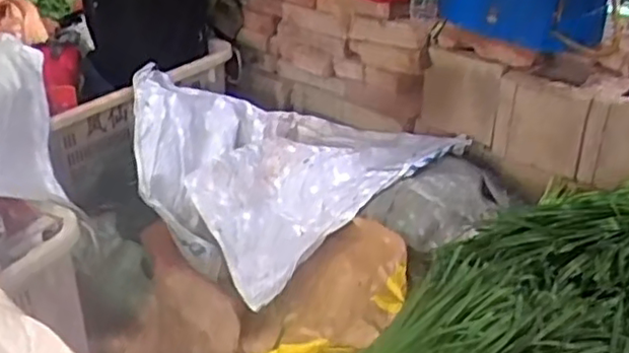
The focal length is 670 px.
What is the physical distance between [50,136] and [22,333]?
2.294ft

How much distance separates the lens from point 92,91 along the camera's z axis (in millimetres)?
1754

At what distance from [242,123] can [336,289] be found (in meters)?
0.571

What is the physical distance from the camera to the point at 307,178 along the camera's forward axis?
149.1cm

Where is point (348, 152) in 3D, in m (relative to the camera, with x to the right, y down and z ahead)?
(0.080, -0.056, 1.578)

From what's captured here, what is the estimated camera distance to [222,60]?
6.224 ft

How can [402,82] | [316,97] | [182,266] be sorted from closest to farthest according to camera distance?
[182,266] → [402,82] → [316,97]

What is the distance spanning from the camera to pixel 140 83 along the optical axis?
1668mm

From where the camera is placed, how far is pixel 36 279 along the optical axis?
1.087 meters

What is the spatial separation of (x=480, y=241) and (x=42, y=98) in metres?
1.009

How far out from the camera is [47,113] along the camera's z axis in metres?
1.513

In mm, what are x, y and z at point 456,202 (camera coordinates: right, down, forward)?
(294, 54, 1398)

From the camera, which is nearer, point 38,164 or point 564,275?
point 564,275

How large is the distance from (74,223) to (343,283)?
0.521 metres

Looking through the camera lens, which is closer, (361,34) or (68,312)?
(68,312)

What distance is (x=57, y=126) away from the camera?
1.556 meters

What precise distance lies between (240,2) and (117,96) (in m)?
0.631

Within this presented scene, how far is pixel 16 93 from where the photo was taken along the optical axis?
4.764 ft

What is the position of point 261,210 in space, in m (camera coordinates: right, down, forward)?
(-0.116, 0.074, 1.466)

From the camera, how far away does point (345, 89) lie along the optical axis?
1.812m

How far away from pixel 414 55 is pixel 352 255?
1.624ft

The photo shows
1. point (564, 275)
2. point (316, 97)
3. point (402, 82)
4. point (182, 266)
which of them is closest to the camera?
point (564, 275)

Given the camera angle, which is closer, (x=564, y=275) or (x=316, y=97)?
(x=564, y=275)
